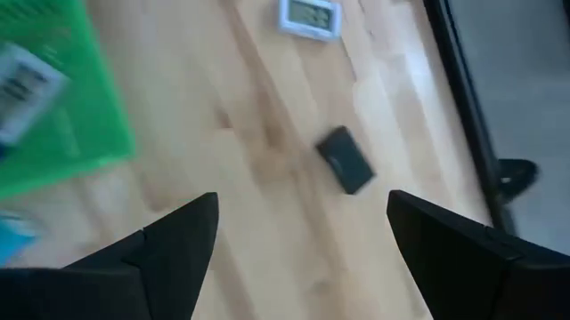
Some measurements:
Teleop here, how wide is the small black block so I can set the jaws? Answer: 3.4 centimeters
how long the small black block is? Answer: 6.1 centimeters
